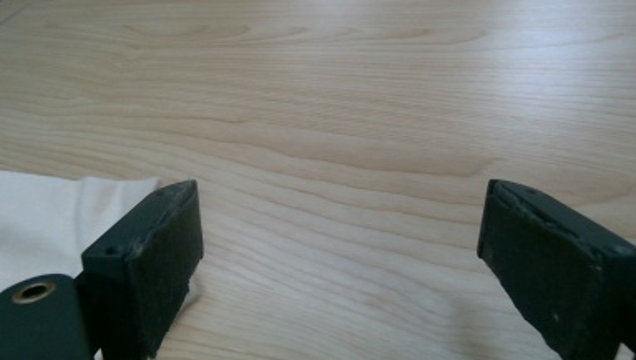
Do you think point (361, 72) or point (520, 130) is closer to the camera? -> Point (520, 130)
Depth comparison between point (239, 102) and point (233, 266): which is farther? -> Point (239, 102)
i need the depth for point (401, 213)
In inches, please. -> 6 in
What depth does the camera see point (314, 138) at (inches)? -> 8 in
What depth does the camera see point (530, 332) at (inches)? -> 5 in
Distance of point (361, 72) relative to point (401, 213) (inches)? -> 4 in
